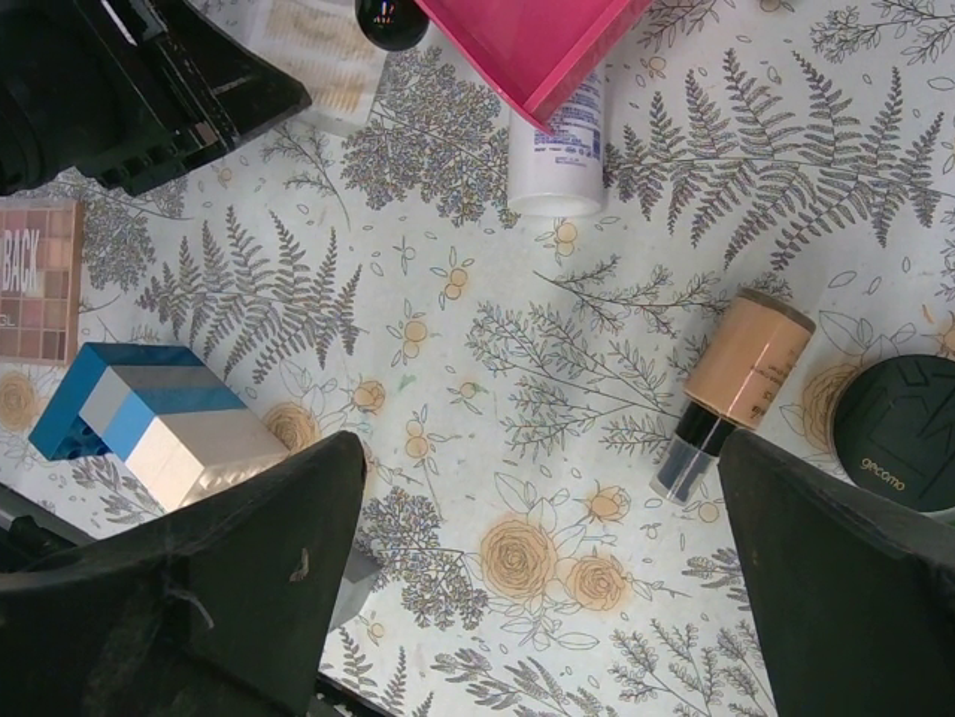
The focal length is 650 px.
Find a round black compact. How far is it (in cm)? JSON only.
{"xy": [918, 414], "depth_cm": 25.1}
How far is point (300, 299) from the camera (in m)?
0.363
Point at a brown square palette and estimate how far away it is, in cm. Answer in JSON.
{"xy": [18, 239], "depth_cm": 41.9}
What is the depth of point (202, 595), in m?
0.079
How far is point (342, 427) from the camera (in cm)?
35.4
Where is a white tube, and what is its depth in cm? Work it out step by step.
Location: (554, 160)
Endpoints: (509, 145), (603, 143)
Size in the image = sqrt((603 - 509)**2 + (145 - 143)**2) = 94 px
Physical size ~ 4.2 cm
Distance from the camera = focal length * physical size / size in the image = 650 * 4.2 / 94 = 29.0 cm
